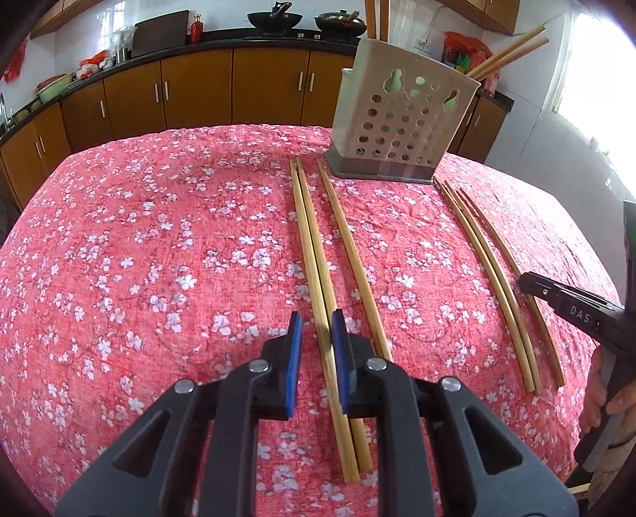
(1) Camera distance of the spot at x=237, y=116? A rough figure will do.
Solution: Close to 108 cm.
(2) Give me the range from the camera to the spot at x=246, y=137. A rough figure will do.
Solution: It's roughly 27 cm from the lens.
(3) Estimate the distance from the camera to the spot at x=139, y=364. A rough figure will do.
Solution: Approximately 10 cm.
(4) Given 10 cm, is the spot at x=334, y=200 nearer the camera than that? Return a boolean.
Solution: false
